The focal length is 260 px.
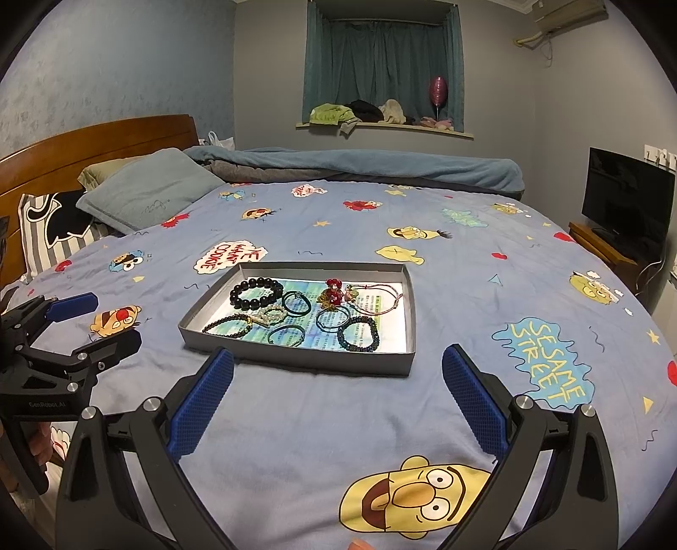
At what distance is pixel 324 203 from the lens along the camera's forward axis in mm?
859

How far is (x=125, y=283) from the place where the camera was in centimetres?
44.1

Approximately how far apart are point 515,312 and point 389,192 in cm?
78.6

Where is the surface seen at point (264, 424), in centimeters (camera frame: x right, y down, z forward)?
(-6.6, 13.8, 21.0)

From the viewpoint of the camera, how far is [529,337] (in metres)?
0.28

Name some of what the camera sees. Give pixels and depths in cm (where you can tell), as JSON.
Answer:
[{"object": "wooden headboard", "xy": [97, 143]}, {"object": "TV", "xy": [626, 203]}, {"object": "dark blue bead bracelet", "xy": [358, 334]}, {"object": "teal bangle", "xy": [287, 335]}, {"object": "black bead bracelet", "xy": [257, 291]}, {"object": "rolled blue blanket", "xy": [360, 169], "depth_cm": 116.2}]

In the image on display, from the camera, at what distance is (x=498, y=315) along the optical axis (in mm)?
326

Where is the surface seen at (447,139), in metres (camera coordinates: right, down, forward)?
(1.002, -1.225, 1.937)

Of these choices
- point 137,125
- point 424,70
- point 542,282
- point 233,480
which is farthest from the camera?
point 424,70

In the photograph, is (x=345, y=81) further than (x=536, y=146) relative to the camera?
Yes

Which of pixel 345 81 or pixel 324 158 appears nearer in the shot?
pixel 324 158

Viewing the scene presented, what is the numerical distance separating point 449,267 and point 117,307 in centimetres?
64.8

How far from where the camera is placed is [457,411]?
0.673 ft

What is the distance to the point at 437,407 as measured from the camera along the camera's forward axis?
21.3 centimetres

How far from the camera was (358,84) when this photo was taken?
2252 millimetres

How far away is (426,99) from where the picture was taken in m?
2.22

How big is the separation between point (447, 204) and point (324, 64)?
2216 mm

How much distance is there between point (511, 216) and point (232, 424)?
3.115 ft
